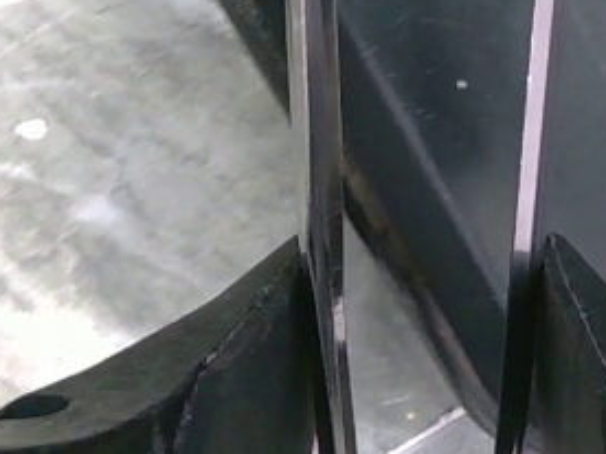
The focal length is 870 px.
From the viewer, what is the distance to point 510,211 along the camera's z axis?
6.83 inches

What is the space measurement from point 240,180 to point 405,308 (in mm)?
42

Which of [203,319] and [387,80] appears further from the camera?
[387,80]

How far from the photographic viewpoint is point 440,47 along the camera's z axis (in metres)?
0.16

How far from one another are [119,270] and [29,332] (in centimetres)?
2.2

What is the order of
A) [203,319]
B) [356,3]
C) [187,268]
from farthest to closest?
[187,268]
[356,3]
[203,319]

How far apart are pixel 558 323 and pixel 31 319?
0.371 feet

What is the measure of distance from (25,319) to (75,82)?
0.161 feet

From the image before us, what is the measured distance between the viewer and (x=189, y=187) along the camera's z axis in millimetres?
170

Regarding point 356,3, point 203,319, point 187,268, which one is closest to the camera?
point 203,319

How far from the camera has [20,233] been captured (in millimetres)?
173

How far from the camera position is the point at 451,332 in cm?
17.0

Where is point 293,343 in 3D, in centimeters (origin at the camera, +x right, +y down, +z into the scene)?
(-0.1, 1.5, 11.5)

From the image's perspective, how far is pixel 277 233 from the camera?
0.17 m

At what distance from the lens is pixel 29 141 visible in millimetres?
165

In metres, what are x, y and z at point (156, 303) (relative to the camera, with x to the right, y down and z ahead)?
(-0.028, 0.015, 0.180)

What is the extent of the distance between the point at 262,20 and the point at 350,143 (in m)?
0.03

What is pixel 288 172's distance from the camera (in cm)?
16.9

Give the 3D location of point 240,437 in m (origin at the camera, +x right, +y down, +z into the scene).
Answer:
(-0.006, 0.021, 0.091)

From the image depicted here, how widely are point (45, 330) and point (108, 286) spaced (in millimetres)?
15

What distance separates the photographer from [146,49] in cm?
15.9

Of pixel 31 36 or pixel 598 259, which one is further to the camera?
pixel 598 259
